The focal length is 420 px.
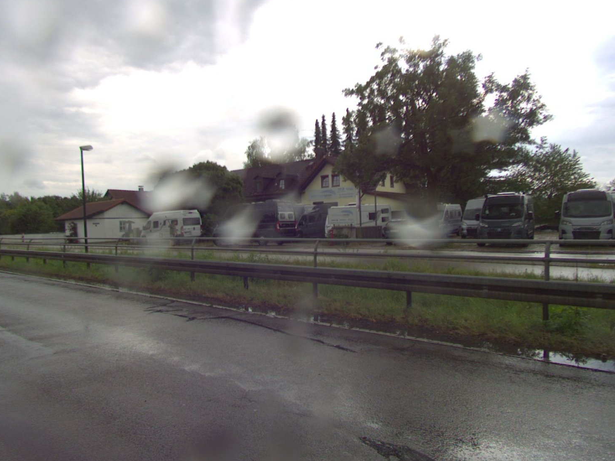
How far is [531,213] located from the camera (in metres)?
20.4

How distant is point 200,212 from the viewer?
35.1m

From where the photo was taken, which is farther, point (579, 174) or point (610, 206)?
point (579, 174)

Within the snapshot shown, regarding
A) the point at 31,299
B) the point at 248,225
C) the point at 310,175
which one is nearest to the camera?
the point at 31,299

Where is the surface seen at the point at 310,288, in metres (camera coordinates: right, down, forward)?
(0.05, 1.31, 9.81)

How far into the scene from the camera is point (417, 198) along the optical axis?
4234cm

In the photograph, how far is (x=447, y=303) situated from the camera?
829 centimetres

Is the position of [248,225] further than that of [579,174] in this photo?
No

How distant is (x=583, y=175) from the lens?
53.5 m

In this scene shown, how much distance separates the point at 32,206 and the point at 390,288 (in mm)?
60912

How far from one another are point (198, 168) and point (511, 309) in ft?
102

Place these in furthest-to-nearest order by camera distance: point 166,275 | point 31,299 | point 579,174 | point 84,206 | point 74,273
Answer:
point 579,174, point 84,206, point 74,273, point 166,275, point 31,299

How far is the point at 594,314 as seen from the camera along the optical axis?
7.00 meters

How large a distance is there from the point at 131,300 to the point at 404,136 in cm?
1637

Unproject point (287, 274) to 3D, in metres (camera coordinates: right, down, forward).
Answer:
(-0.43, 0.87, 8.58)

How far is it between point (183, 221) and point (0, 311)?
911 inches

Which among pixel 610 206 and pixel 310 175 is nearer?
pixel 610 206

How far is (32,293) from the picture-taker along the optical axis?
33.2ft

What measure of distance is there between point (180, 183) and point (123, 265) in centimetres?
2369

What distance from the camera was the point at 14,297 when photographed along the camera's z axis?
30.7ft

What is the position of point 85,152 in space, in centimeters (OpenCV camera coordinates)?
(-1057, -362, 1897)

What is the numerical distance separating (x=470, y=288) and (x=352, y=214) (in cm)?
1958

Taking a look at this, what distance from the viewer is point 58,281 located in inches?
499
